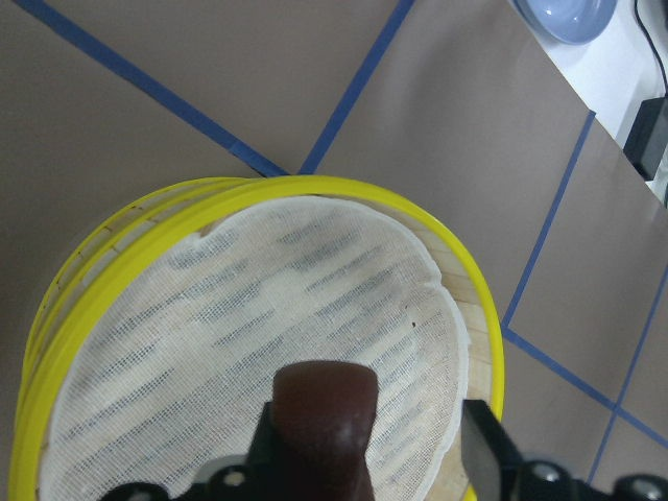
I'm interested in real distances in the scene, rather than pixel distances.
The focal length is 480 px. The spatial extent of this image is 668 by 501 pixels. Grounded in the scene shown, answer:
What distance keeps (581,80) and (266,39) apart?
35.4 cm

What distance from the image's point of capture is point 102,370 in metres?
0.21

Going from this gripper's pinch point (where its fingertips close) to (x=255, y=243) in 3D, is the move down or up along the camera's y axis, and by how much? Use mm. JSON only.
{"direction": "up", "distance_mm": 61}

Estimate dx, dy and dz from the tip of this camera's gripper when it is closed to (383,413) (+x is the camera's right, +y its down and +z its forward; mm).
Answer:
(14, 35, 114)

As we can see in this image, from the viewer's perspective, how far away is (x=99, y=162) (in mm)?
266

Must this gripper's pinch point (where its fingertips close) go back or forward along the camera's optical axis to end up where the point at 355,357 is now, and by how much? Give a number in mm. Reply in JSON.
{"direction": "forward", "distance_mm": 101}

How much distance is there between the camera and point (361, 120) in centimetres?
35.0

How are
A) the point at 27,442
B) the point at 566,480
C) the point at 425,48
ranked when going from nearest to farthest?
the point at 566,480 < the point at 27,442 < the point at 425,48

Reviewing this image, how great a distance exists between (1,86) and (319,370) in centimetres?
22.4

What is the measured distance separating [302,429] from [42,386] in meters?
0.10

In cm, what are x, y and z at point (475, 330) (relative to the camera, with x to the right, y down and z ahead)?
(7.6, 4.5, 26.9)

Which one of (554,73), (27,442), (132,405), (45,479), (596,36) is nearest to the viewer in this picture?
(27,442)

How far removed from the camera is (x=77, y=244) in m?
0.26

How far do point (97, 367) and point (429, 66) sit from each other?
31.1 centimetres

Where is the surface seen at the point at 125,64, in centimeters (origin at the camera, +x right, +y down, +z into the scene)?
(-11.9, -10.3, 26.9)

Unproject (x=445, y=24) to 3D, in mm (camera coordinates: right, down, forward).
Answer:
(84, -178, 381)

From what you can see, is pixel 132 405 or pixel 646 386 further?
pixel 646 386

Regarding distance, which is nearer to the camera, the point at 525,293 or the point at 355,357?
the point at 355,357

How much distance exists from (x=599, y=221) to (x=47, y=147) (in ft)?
1.65

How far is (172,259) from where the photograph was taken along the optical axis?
21.2 cm

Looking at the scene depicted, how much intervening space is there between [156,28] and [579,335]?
0.48 meters

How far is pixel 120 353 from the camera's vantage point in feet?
0.69

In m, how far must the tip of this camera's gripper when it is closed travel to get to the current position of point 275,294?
0.10

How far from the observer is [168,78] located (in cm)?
28.1

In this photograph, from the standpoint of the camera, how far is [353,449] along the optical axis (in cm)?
13.2

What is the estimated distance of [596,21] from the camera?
496mm

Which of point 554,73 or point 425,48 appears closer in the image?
point 425,48
